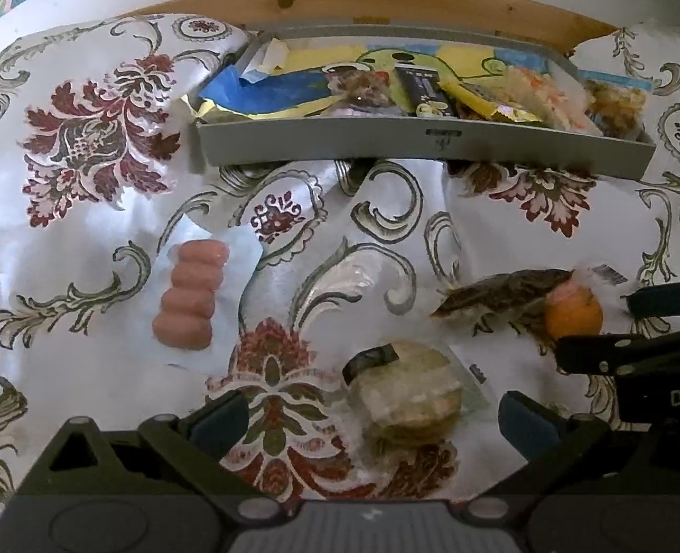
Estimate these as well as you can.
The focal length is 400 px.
The round wrapped cracker at (408, 398) has a depth from the camera of 16cm.
The direct distance between the round wrapped cracker at (408, 398) and point (303, 137) works out to 18cm.
As the crow flies, the floral cloth at (81, 260) to the grey tray at (424, 141) is 24cm.
Weighing the grey tray at (424, 141) against point (530, 442) for camera distance, the nearer is point (530, 442).
Straight-line distance, point (524, 140) to point (515, 220): 6cm.
The distance between the camera and the floral cloth at (81, 260) comes out to 21cm.
